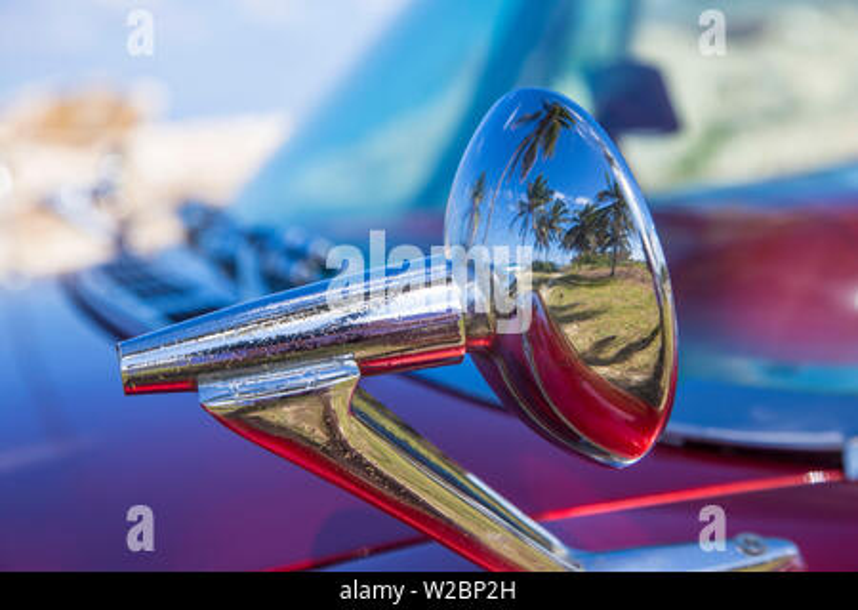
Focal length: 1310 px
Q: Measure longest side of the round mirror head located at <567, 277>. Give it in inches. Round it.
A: 5 in
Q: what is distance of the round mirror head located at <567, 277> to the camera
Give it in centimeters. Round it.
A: 39 cm
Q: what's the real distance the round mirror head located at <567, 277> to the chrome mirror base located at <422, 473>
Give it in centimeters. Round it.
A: 9 cm
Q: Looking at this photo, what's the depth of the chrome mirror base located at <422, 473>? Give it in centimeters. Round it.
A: 44 cm
